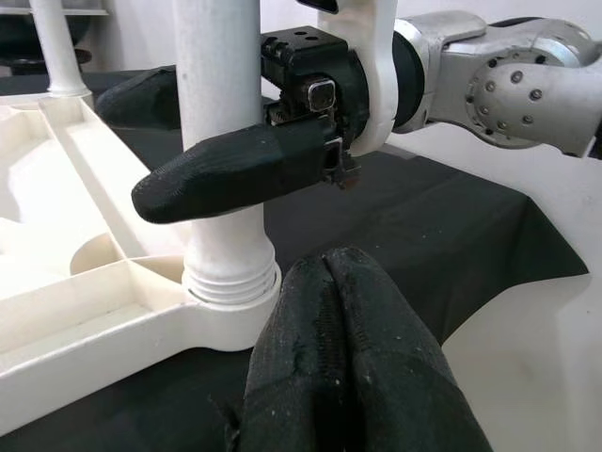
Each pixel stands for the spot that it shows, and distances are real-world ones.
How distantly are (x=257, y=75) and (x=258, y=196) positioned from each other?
5.2 cm

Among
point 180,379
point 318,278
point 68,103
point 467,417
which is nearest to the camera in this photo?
point 467,417

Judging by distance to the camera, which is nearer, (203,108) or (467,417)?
(467,417)

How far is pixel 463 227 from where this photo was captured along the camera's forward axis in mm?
371

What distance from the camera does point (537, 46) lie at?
0.172 meters

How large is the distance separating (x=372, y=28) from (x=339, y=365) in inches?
5.21

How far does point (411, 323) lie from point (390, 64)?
0.125m

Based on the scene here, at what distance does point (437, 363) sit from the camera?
61mm

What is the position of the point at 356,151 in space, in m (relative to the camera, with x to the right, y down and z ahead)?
(0.025, -0.036, 0.182)

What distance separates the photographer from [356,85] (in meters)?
0.154

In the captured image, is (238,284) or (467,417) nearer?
(467,417)

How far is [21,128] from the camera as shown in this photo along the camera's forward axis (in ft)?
1.447

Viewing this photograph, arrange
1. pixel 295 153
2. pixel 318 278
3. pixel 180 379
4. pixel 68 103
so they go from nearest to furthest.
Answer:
pixel 318 278 < pixel 295 153 < pixel 180 379 < pixel 68 103

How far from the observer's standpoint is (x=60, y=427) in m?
0.166

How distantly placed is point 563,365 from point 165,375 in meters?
0.532

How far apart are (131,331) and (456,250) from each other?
27.9 centimetres

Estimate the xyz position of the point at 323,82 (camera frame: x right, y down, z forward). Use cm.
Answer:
(0.7, -5.4, 14.3)

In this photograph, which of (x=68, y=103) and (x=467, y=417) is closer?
(x=467, y=417)

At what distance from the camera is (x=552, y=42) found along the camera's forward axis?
0.560 feet

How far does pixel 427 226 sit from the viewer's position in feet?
1.204

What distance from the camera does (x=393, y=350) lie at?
0.199ft

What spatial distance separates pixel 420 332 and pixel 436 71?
0.162 m

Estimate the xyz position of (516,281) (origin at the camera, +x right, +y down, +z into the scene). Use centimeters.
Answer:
(25.1, 6.5, 45.0)
